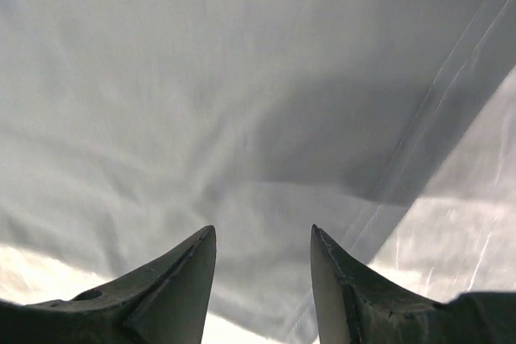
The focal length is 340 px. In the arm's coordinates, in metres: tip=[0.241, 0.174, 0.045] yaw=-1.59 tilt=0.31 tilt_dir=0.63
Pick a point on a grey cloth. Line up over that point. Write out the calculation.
Grey cloth: pixel (262, 114)
Where the gripper would land: (277, 189)
Offset right in the picture ≈ -0.007 m
Offset up in the picture ≈ 0.041 m
Picture right, in the arm's axes = (cos(yaw), sin(yaw)) = (cos(-1.59), sin(-1.59)) = (-0.019, -1.000)
Picture up, in the arm's axes = (-sin(yaw), cos(yaw)) = (1.000, -0.019)
Move = offset right × picture right + offset up × picture up = -0.007 × (-0.019, -1.000) + 0.041 × (1.000, -0.019) = (0.041, 0.006) m
New position = tip + move = (0.241, 0.174) + (0.041, 0.006) = (0.282, 0.180) m
Length of the move = √(0.041² + 0.006²) = 0.041 m
Already lined up (within 0.02 m)? 0.041 ≥ 0.02, so no
